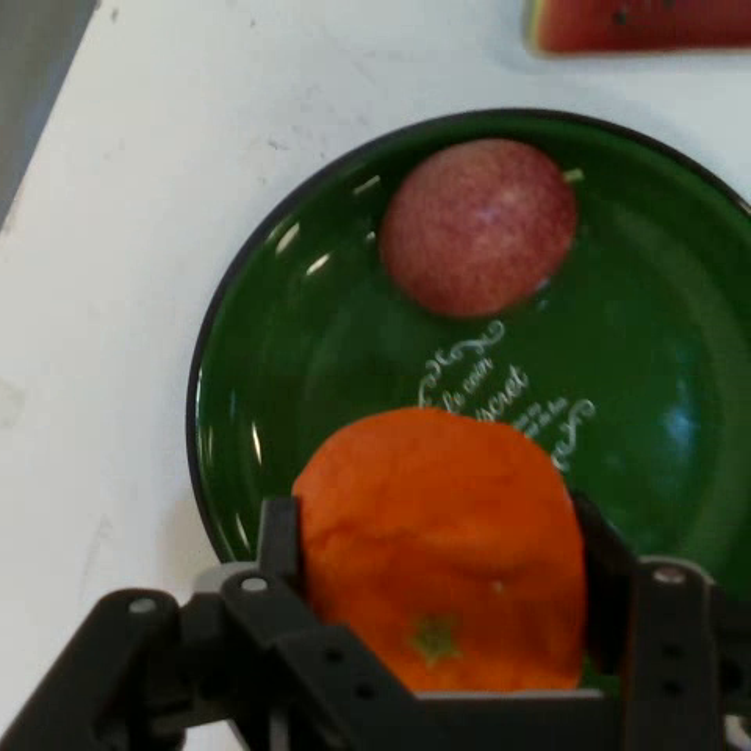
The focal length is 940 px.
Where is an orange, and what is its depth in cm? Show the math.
Position in the image: (441, 548)
Endpoints: (302, 550), (584, 550)
Size in the image = 584 - 302 = 282 px
True size ≈ 4.5 cm
Depth = focal length * true size / size in the image = 940 * 4.5 / 282 = 15.0 cm
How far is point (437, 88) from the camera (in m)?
0.377
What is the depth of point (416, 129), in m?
0.347
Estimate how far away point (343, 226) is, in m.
0.371
